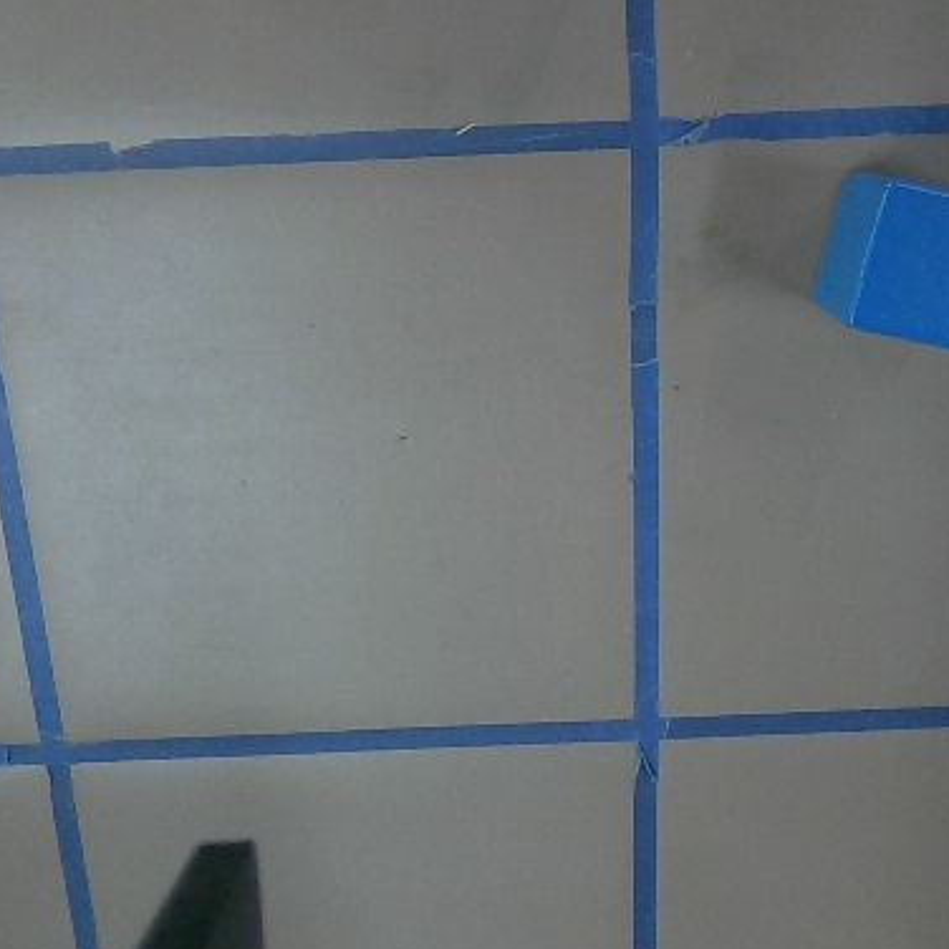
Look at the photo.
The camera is 429 mm above the work surface.
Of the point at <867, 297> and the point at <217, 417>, the point at <867, 297> is higher.
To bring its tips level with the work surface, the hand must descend 292 mm.
